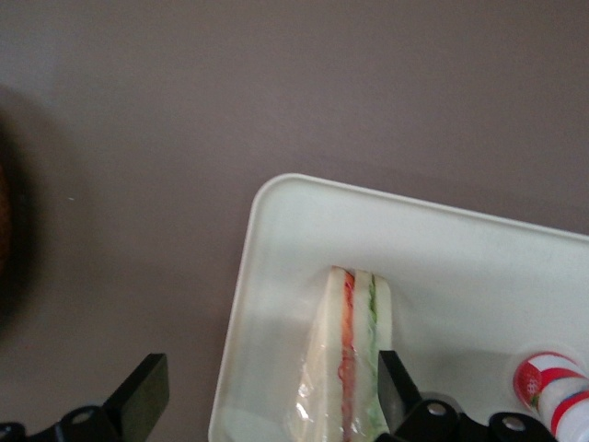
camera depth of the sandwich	9.2 in
